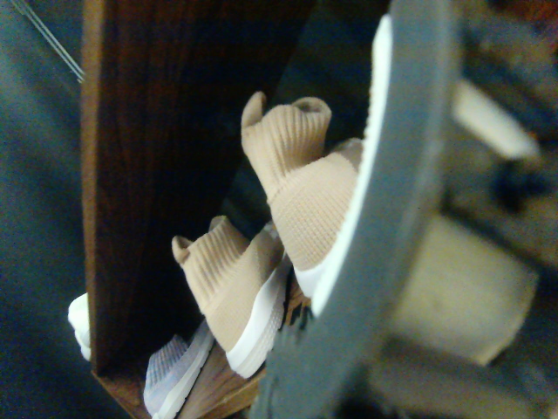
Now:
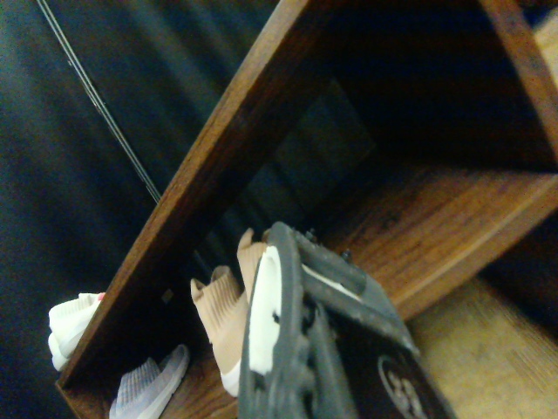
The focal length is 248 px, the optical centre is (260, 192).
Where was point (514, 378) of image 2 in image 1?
out of view
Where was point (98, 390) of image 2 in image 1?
[135, 371]
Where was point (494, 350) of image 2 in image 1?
out of view
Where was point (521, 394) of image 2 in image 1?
out of view
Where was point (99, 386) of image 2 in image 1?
[134, 366]
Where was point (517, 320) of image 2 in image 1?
out of view
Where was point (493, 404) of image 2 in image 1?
out of view
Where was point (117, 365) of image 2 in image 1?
[148, 344]
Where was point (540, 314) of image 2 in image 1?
out of view
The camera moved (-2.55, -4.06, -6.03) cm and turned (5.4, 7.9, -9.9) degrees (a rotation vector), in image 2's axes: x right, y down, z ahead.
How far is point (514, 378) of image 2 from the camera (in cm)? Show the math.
Same point in image 1: out of view, so can't triangulate
Depth ~ 16.5 cm
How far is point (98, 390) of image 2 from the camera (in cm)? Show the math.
Same point in image 1: (135, 371)
Lens distortion: small
With the camera's turn undone = (135, 371) rotated by (-5.4, -7.9, 9.9) degrees = (38, 397)
Shift in x = 38 - 98 = -60 px
Pixels from centre = 38 - 260 = -222 px
Depth = (focal length * move right - pixels from centre * move ahead) / shift = (248 * (-2.55) - (-222) * (-6.03)) / (-60) = (-632.4 - 1338.66) / (-60) = -1971.06 / (-60) = 32.9 cm
